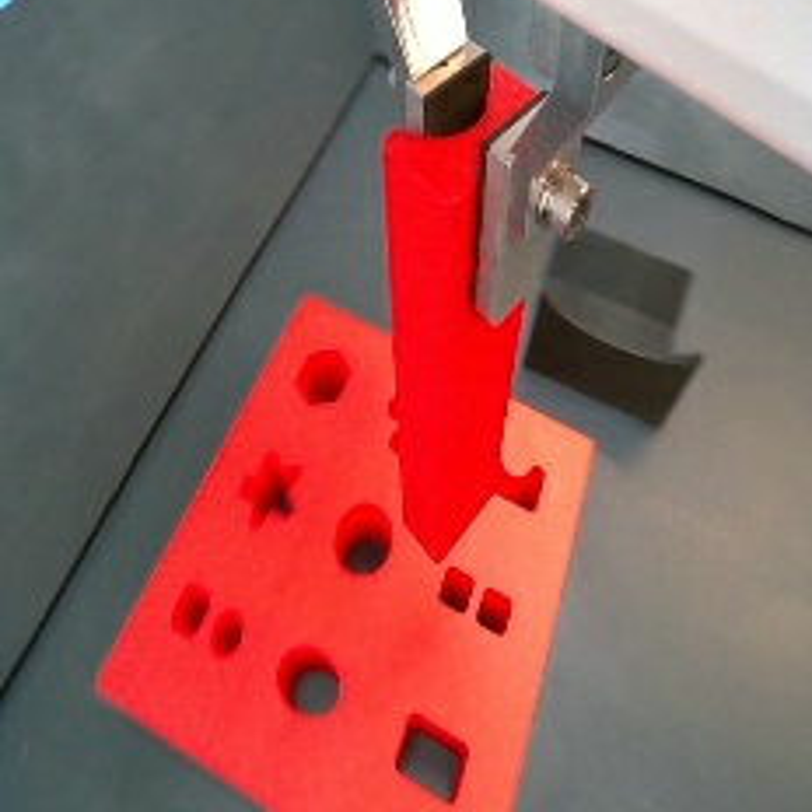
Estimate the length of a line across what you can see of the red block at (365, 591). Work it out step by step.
Physical size ≈ 22.5 cm
Opposite edges: (193, 502), (538, 681)
Size in pixels = sqrt((538 - 193)^2 + (681 - 502)^2) = 389 px
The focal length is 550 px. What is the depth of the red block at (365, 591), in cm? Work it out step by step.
Depth = focal length * physical size / size in pixels = 550 * 22.5 / 389 = 31.8 cm
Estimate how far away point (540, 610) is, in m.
0.329
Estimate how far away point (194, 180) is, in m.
0.416
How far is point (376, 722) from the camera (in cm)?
29.9
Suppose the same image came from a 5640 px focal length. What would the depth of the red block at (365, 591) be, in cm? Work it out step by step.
Depth = focal length * physical size / size in pixels = 5640 * 22.5 / 389 = 326.2 cm
